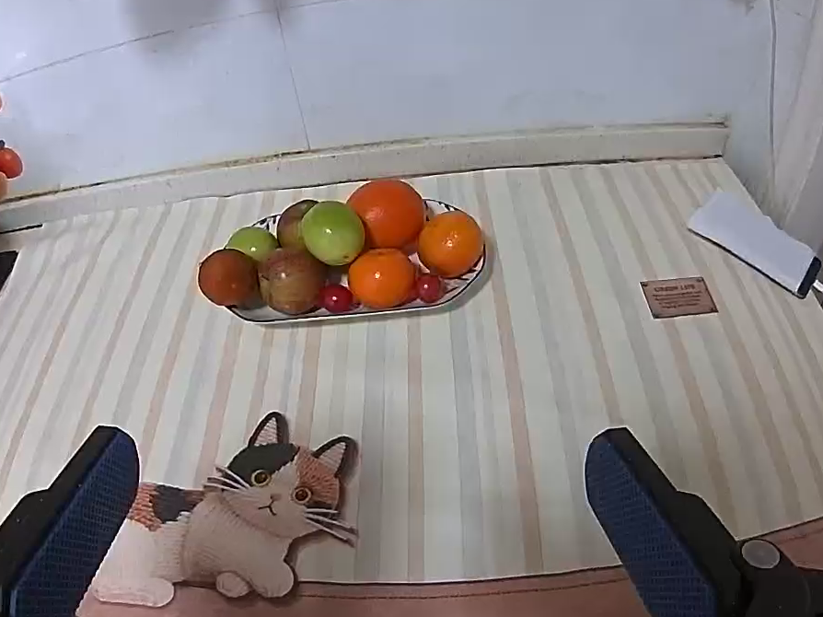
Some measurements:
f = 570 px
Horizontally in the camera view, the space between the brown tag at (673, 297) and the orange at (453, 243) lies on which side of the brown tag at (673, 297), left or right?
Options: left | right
left

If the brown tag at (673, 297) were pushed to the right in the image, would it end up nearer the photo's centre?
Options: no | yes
no

